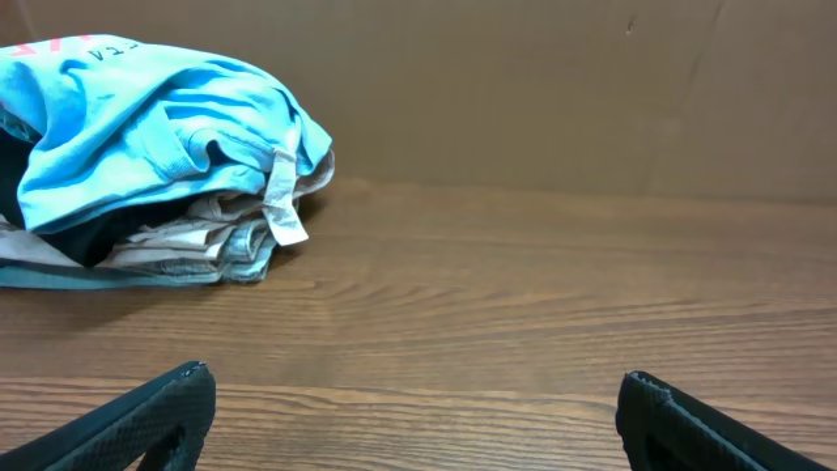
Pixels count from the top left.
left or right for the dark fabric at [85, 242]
Left.

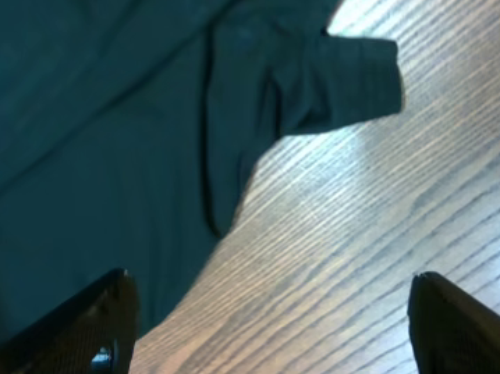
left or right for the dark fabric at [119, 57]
Left.

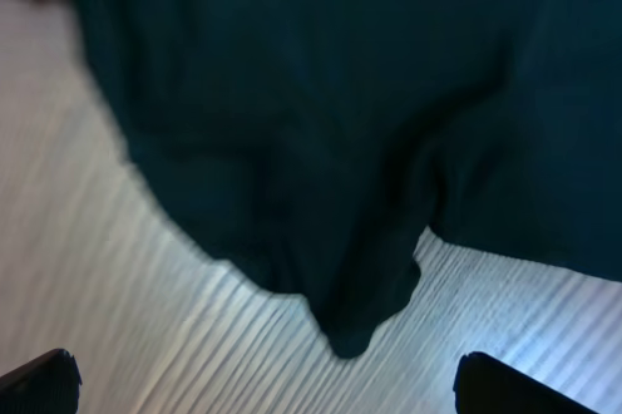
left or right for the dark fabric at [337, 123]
Right.

